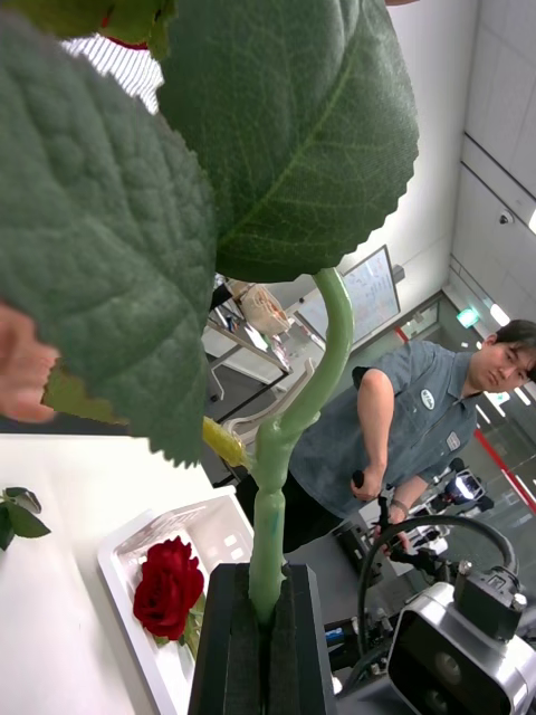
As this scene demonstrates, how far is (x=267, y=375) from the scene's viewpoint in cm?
486.4

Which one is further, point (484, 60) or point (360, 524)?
point (360, 524)

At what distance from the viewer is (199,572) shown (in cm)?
58.0

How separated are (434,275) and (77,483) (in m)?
5.298

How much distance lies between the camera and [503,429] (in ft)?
17.292

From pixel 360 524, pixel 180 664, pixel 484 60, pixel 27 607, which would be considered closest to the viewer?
pixel 27 607

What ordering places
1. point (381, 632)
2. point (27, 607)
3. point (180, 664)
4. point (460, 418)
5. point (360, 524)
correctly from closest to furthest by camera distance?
point (27, 607) → point (180, 664) → point (381, 632) → point (460, 418) → point (360, 524)

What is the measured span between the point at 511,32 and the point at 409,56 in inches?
22.80

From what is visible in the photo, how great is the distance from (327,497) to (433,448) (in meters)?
0.389

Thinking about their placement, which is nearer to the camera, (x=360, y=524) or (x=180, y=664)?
(x=180, y=664)

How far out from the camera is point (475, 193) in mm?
3808

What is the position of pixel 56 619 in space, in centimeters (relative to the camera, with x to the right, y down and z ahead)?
(-23.5, 29.5, 48.7)

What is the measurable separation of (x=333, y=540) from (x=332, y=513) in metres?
2.872

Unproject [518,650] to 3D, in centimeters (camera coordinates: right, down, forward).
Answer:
(8.4, 9.7, 14.3)

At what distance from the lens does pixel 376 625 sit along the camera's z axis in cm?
113.4

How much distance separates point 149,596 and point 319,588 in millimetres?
2972

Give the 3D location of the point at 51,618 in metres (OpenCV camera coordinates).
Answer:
(-0.238, 0.291, 0.483)

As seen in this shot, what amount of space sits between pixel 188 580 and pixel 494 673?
48.8 centimetres

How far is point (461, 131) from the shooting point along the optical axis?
3335mm

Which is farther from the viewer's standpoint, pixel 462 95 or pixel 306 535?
pixel 462 95

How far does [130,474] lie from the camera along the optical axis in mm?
768

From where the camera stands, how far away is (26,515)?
48.5cm

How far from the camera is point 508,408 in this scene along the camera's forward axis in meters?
5.357
